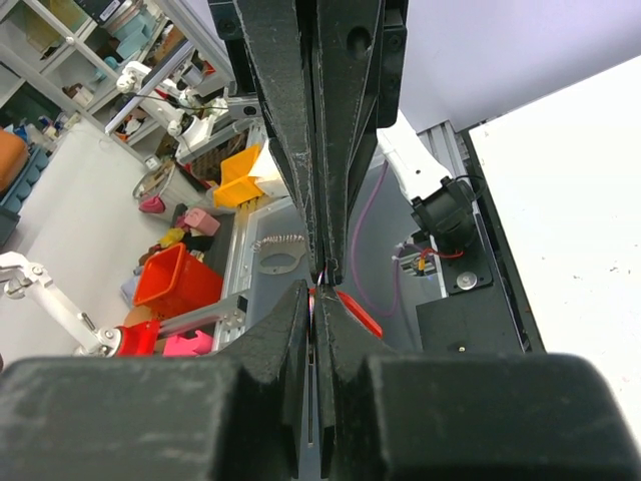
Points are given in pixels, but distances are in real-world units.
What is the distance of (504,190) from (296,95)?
0.619 metres

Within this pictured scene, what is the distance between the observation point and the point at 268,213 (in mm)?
1000

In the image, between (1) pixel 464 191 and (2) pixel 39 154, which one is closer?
(1) pixel 464 191

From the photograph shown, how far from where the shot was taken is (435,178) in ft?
1.764

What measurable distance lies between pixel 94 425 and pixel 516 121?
823mm

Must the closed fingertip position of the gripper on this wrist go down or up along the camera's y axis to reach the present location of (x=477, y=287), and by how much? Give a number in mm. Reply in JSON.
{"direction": "down", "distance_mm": 53}

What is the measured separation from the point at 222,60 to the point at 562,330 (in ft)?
2.198

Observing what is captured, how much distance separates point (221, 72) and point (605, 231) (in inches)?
26.11

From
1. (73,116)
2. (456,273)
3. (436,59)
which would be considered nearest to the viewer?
(456,273)

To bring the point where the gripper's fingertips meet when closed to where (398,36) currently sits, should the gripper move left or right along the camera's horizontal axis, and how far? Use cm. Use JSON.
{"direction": "right", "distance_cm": 3.3}

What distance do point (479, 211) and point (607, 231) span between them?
0.186 m

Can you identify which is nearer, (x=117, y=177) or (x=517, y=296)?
(x=517, y=296)

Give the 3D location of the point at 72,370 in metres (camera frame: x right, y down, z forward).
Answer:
(-0.021, 0.011, 0.033)

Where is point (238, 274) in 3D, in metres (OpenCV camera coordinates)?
(-0.189, 0.083, 0.941)

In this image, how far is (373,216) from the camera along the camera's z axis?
0.795m

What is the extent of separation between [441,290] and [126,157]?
2866 millimetres

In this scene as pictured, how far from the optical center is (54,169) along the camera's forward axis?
92.87 inches

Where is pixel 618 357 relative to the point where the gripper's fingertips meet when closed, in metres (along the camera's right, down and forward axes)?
(0.352, 0.118, 0.303)

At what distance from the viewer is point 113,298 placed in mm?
2335

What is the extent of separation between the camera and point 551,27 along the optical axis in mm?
665

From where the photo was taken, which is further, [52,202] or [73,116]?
[73,116]

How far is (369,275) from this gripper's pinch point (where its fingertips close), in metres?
0.582

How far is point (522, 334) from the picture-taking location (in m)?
0.529

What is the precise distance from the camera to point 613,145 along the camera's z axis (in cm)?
59.2

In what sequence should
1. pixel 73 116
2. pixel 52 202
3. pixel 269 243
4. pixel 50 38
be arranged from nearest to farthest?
pixel 269 243
pixel 52 202
pixel 50 38
pixel 73 116

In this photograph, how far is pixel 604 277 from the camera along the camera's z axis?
50.5 centimetres

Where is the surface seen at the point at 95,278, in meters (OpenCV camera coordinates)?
(-1.304, 0.227, 2.290)
